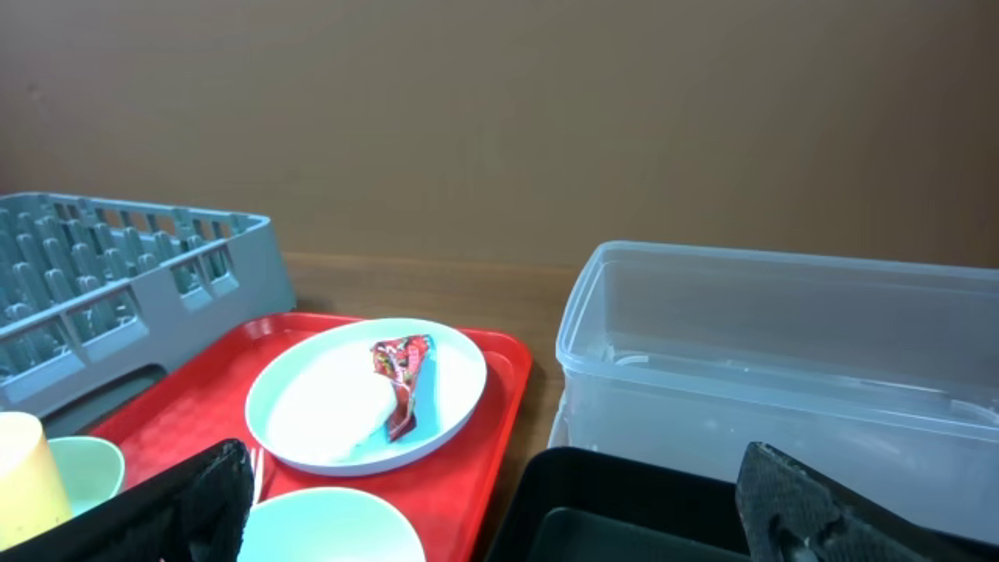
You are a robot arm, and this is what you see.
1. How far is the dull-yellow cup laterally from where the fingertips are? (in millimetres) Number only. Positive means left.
+226
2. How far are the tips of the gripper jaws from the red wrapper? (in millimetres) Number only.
361
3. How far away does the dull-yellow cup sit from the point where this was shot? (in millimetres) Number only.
245
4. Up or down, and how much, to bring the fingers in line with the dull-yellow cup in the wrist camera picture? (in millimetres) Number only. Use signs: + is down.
+125
